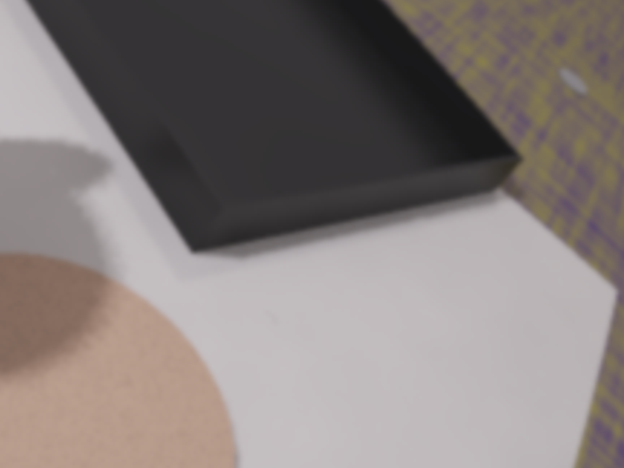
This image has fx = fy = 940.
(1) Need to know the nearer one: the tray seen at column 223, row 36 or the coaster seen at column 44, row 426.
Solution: coaster
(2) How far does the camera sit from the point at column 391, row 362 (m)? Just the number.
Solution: 0.270
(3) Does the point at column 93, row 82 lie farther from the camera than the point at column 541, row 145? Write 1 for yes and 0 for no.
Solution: 0
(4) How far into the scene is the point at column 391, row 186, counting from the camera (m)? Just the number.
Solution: 0.301
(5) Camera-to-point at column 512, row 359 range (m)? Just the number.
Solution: 0.303
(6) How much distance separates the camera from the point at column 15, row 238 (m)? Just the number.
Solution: 0.226
